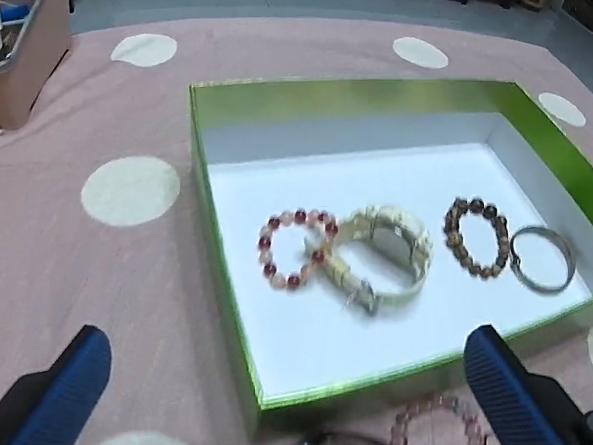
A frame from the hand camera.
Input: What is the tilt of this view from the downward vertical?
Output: 41 degrees
